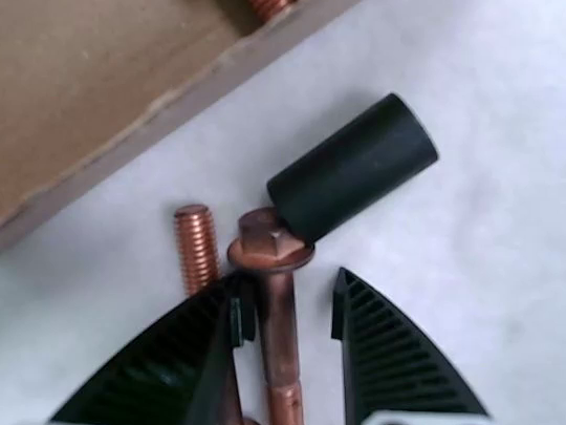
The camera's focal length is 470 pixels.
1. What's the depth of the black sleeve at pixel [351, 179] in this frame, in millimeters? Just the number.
103
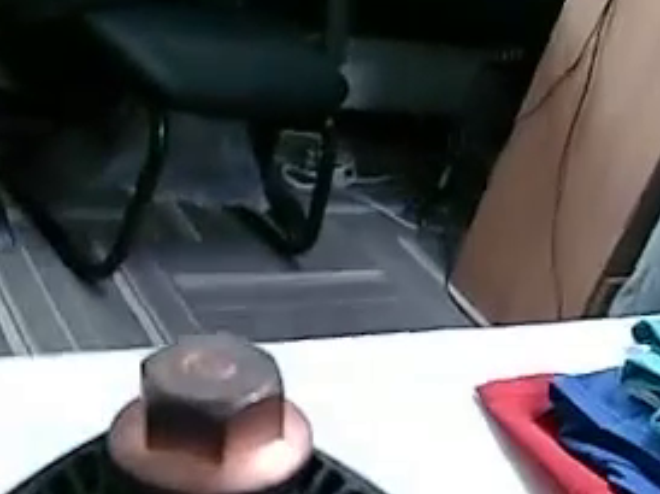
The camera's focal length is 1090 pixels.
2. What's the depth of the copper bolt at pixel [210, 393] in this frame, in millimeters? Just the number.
116
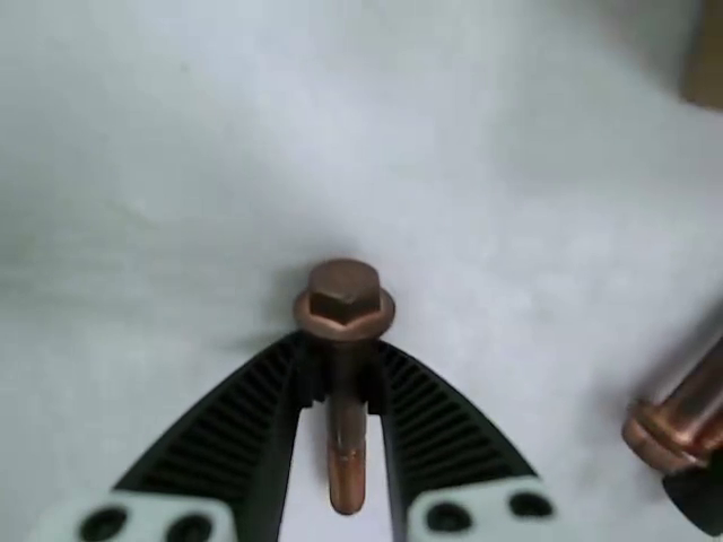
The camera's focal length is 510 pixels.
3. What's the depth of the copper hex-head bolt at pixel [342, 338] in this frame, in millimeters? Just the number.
119
